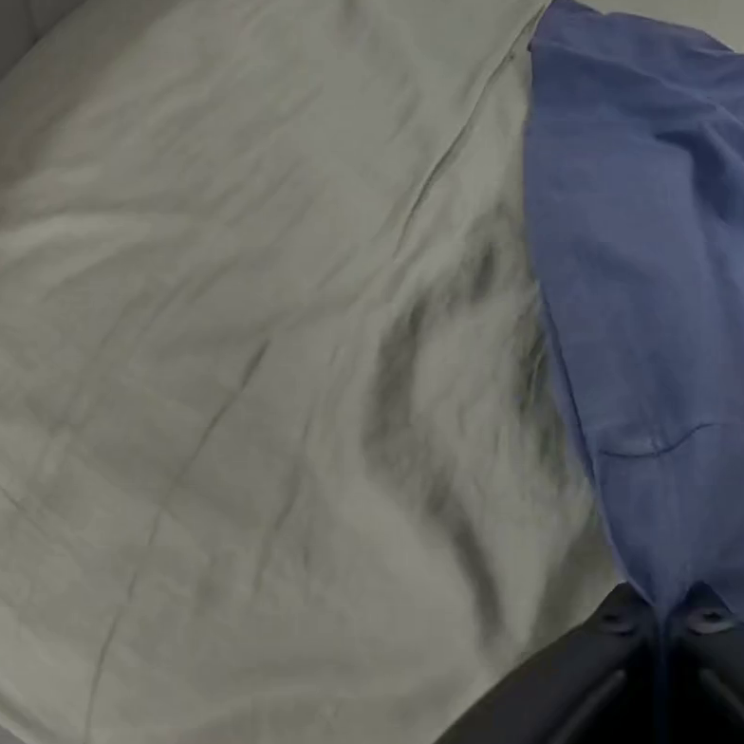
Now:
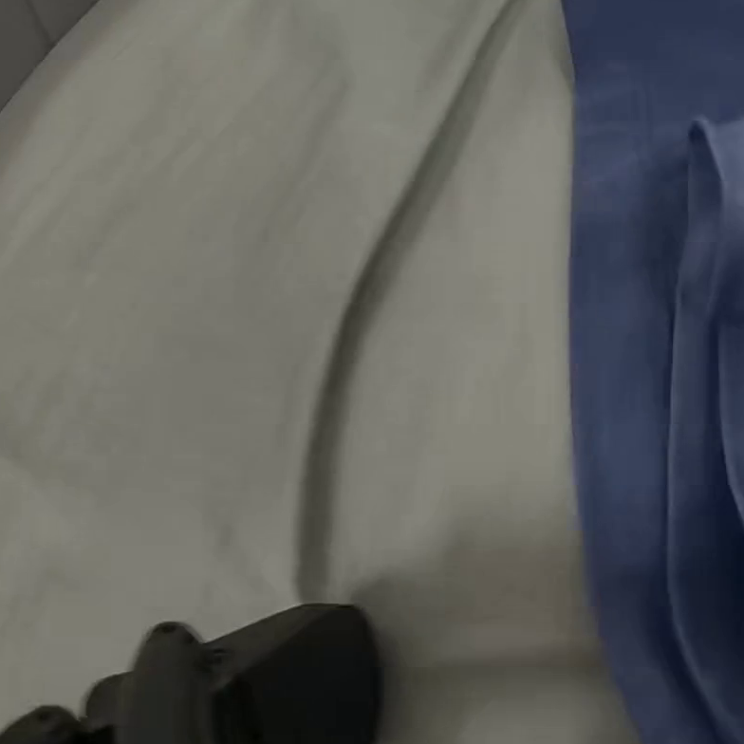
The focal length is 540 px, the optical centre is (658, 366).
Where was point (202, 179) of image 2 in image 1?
[357, 139]
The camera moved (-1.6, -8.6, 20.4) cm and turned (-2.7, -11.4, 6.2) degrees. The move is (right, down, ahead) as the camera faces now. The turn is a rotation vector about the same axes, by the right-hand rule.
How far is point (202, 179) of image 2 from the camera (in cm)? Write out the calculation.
Same point in image 1: (357, 139)
Lens distortion: too large to triangulate
Depth by eye ≈ 11.2 cm
